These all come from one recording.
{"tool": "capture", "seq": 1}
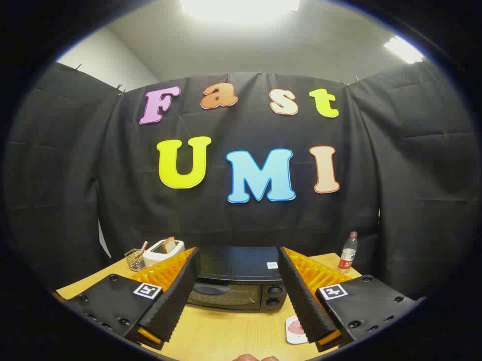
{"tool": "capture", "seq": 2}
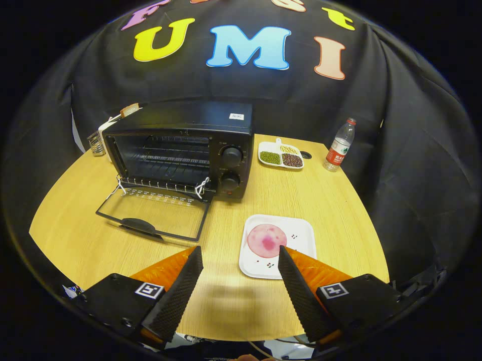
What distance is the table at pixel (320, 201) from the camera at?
Approx. 0.399m
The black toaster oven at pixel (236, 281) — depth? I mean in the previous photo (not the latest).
Approx. 0.305m
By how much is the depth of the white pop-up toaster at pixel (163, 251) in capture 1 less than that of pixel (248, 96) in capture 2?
0.087m
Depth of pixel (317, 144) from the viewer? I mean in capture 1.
Approx. 0.818m
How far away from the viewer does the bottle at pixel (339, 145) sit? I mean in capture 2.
Approx. 0.440m
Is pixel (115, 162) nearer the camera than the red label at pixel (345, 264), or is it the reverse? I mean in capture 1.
The red label at pixel (345, 264)
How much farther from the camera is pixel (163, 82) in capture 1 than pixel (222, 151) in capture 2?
0.581m
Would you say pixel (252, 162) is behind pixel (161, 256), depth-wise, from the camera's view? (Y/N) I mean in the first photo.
Y
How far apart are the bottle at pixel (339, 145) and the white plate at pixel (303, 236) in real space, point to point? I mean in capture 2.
Approx. 0.350m
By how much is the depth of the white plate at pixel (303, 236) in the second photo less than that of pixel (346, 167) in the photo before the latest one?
0.478m
